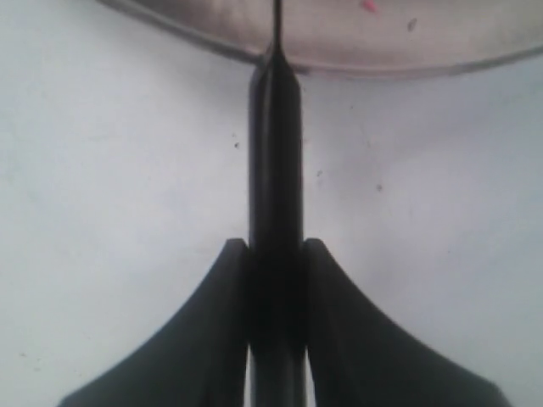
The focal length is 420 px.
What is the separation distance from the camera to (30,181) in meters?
0.144

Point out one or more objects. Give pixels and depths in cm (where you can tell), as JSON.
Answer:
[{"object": "thin blade", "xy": [277, 19]}, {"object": "knife handle", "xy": [276, 162], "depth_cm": 11.7}]

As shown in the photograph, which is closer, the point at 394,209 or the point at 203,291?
the point at 203,291

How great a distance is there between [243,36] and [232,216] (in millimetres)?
68

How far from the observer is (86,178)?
5.73 inches

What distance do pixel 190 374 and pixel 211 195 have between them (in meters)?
0.094

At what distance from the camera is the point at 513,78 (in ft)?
0.460

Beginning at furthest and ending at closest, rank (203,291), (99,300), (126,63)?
(99,300)
(126,63)
(203,291)

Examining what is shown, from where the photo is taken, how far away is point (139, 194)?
15.1 cm

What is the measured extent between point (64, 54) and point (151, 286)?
96 millimetres

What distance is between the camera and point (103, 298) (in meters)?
0.176

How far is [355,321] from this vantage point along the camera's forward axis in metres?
0.077

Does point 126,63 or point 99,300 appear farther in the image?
point 99,300

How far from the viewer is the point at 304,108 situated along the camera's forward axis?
5.49 inches

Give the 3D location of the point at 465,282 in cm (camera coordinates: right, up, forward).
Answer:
(8.8, -4.5, 19.1)

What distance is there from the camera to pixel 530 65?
13.8cm

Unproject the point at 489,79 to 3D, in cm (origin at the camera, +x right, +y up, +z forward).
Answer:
(7.2, 3.5, 13.9)

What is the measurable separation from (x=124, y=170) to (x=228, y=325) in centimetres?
8.4
